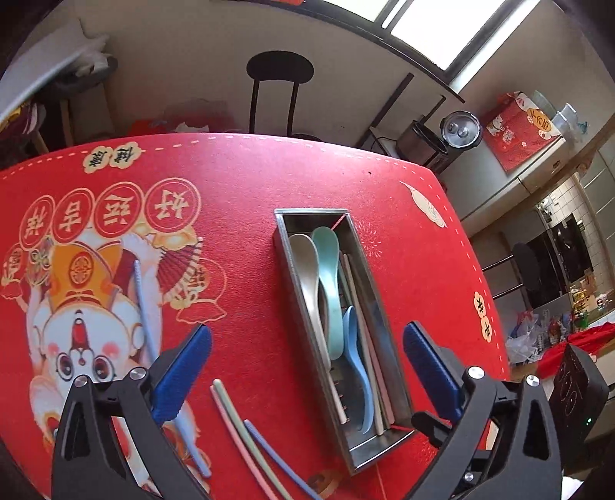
How far away does pixel (417,267) sit from the point where this was shot? In cm, please. A rough figure will do. Answer in JSON. Answer: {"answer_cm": 36}
How far away does pixel (344,194) sit from the point where this was shot? In cm, please. A rough figure will do. Answer in JSON. Answer: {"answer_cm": 36}
How far away does pixel (416,379) sit from the point where this was shot? In cm, please. A rough figure will do. Answer in JSON. Answer: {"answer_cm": 27}
How far away does pixel (255,346) sit from the point where this was shot? In cm, please. A rough figure will do. Answer in JSON. Answer: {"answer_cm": 22}
